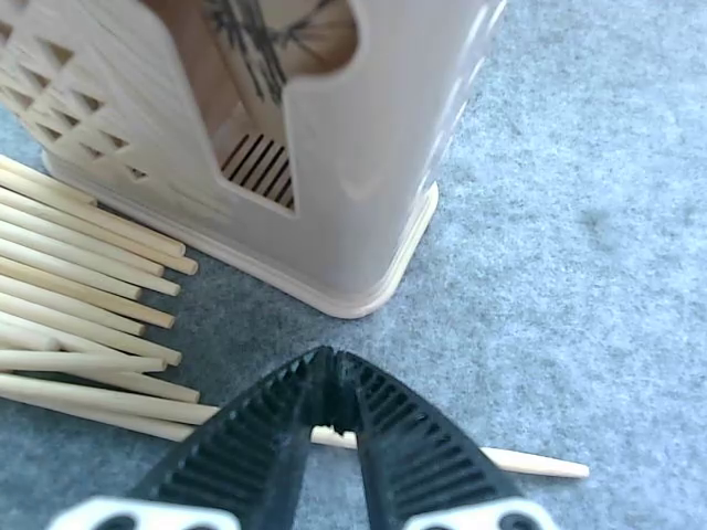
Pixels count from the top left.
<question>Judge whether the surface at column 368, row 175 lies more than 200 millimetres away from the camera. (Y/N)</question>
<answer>N.</answer>
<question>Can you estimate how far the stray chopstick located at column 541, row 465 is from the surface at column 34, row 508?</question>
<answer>Approx. 151 millimetres.</answer>
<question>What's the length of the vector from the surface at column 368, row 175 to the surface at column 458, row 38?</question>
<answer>Approx. 33 millimetres.</answer>
